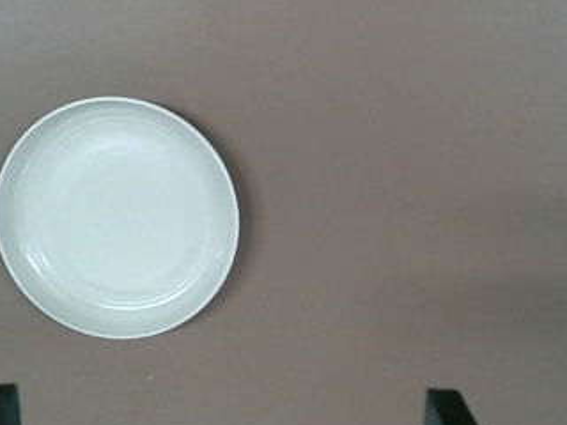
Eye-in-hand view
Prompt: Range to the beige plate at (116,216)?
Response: 568 mm

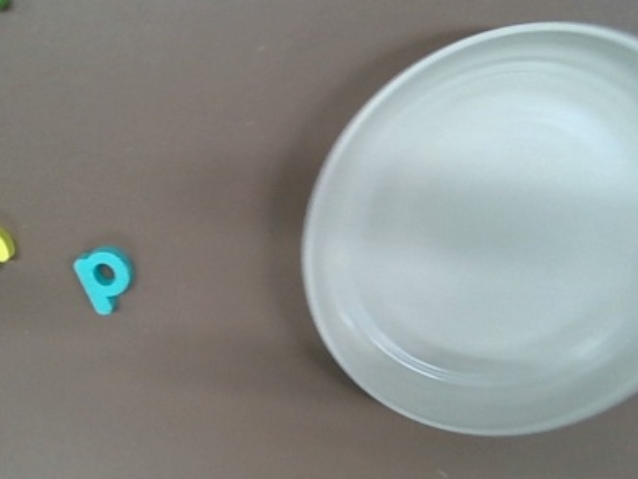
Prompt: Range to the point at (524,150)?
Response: 301 mm

